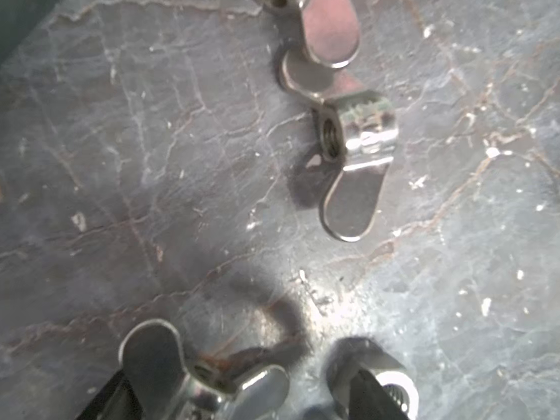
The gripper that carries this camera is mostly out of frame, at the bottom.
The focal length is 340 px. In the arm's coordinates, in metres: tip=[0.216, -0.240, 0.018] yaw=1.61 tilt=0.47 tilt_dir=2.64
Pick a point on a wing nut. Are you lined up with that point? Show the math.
Wing nut: pixel (196, 409)
Where the gripper would land: (233, 380)
Error right in the image ≈ -0.012 m
Error up in the image ≈ -0.003 m
Image right, in the arm's axes = (cos(yaw), sin(yaw)) = (cos(1.61), sin(1.61)) = (-0.039, 0.999)
Image up, in the arm's axes = (-sin(yaw), cos(yaw)) = (-0.999, -0.039)
Move = error right * image right + error up * image up = -0.012 * (-0.039, 0.999) + (-0.003) * (-0.999, -0.039) = (0.003, -0.012) m
Goal = tip + move = (0.216, -0.240) + (0.003, -0.012) = (0.219, -0.252) m
Length of the move = sqrt(0.003^2 + (-0.012)^2) = 0.012 m
Lined up (within 0.02 m)? 0.012 < 0.02, so yes
